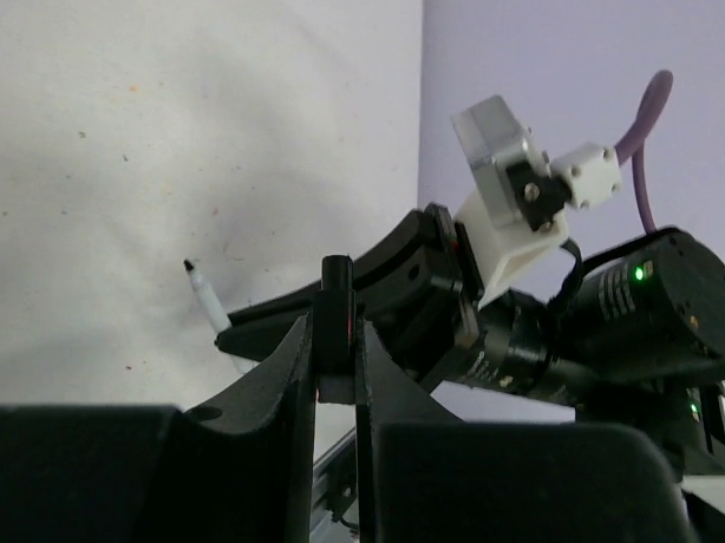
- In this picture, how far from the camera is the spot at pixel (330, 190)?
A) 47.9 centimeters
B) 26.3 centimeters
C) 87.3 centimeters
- A
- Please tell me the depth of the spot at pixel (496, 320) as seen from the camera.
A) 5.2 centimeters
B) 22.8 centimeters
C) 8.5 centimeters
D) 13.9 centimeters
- B
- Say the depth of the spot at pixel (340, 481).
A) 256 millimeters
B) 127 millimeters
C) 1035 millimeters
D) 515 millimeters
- D
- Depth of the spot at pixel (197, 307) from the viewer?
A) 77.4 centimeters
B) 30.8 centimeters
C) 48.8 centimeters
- B
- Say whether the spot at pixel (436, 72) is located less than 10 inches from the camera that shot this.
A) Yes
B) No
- B
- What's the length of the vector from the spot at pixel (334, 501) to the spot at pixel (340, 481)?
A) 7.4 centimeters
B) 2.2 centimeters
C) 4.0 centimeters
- B
